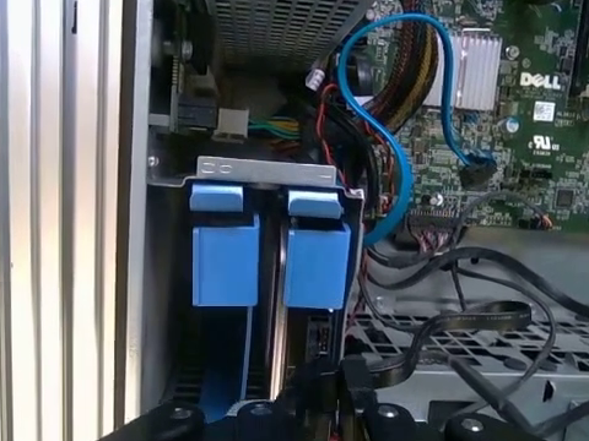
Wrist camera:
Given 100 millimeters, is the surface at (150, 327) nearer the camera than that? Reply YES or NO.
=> NO
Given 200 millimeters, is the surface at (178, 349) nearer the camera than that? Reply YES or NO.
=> NO
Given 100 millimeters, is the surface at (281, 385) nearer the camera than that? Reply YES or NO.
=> NO
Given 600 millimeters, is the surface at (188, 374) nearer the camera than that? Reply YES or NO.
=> YES
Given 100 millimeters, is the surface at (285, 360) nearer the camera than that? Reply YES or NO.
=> NO
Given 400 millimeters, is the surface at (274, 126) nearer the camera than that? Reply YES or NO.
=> YES
